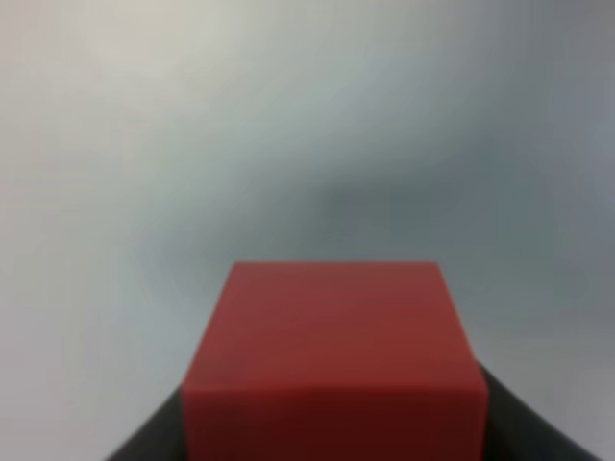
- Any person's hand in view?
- No, none visible.
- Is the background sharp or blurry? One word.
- Blurry
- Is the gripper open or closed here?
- The jaws aren't clearly visible, so I can't tell if it's open or closed.
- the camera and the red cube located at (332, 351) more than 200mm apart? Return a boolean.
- false
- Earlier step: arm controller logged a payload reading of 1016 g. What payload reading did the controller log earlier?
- 1016 g
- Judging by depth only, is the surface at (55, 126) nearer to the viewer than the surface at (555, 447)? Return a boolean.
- false
